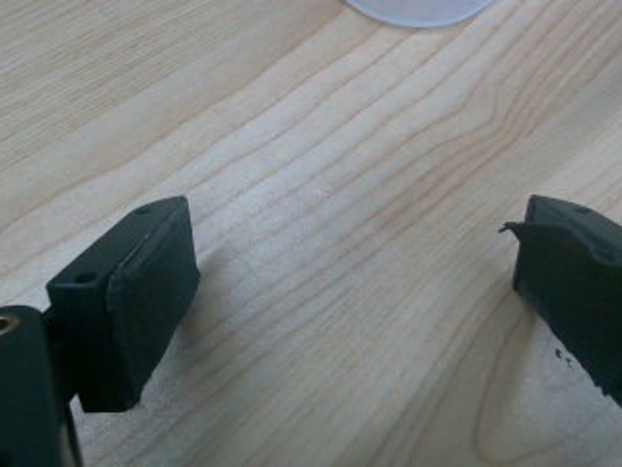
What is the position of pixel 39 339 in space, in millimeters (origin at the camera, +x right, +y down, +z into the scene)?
(-39, 15, 62)

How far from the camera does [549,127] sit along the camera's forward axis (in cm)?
12.4

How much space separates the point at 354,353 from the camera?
0.101 meters

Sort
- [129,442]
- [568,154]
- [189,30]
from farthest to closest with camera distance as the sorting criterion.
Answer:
[189,30], [568,154], [129,442]

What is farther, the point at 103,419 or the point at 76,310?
the point at 103,419

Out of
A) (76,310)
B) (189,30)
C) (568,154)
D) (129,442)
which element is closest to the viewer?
(76,310)

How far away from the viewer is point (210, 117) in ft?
0.419

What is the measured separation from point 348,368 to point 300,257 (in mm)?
30

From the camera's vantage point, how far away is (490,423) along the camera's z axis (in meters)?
0.094

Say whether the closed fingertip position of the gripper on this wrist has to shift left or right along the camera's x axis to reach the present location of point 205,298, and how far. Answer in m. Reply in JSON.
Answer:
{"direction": "left", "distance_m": 0.041}

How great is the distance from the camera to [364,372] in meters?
0.099

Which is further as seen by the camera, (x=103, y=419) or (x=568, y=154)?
(x=568, y=154)

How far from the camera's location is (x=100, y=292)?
65 millimetres

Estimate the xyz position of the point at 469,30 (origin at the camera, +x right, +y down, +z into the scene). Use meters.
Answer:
(0.053, -0.068, 0.139)

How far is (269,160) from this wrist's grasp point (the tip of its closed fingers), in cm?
3.6

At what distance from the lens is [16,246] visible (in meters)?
0.114

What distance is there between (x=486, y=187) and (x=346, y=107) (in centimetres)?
4.7

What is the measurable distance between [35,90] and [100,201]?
0.048 m

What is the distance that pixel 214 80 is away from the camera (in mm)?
133

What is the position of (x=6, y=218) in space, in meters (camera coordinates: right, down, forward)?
(-0.082, -0.004, 0.117)

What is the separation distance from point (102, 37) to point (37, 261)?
7.8 centimetres

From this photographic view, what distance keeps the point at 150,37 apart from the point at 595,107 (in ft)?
0.473

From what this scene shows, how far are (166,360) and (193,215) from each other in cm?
3.8

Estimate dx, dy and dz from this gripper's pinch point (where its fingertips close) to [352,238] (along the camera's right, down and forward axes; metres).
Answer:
(-0.003, -0.001, 0.001)

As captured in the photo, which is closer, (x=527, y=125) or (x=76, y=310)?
(x=76, y=310)

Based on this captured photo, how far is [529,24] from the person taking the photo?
14.0 centimetres

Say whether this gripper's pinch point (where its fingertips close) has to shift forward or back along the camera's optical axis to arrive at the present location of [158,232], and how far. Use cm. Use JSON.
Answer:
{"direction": "back", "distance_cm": 2.9}
